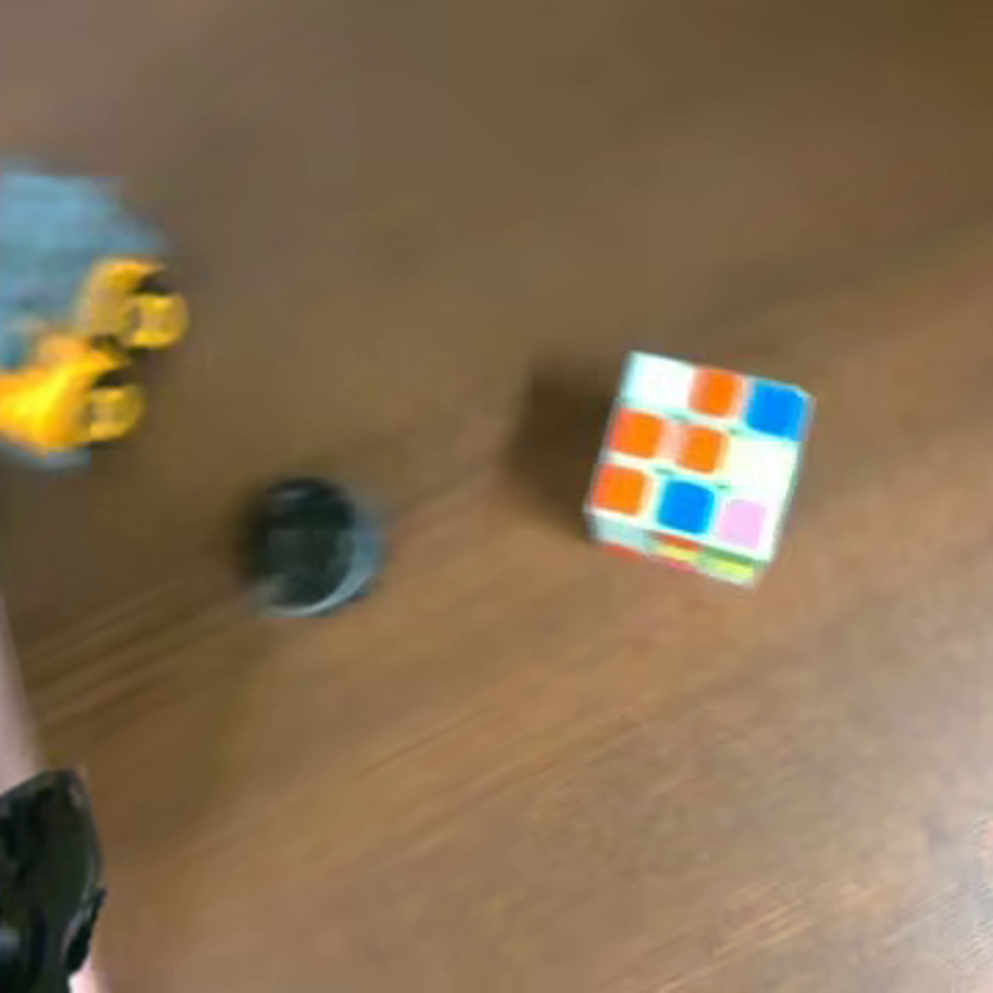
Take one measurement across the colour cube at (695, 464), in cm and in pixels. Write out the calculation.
Real span ≈ 5.9 cm
Edges: (604, 438), (789, 492)
Span in the image = √((789 - 604)² + (492 - 438)²) = 193 px
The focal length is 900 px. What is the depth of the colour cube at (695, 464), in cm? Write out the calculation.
Distance from the camera = focal length × real span / span in the image = 900 × 5.9 / 193 = 27.5 cm
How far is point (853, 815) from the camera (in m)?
0.297
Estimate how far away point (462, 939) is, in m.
0.304
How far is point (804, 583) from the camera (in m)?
0.318
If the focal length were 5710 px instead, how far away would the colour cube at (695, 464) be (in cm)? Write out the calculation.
Distance from the camera = focal length × real span / span in the image = 5710 × 5.9 / 193 = 174.6 cm
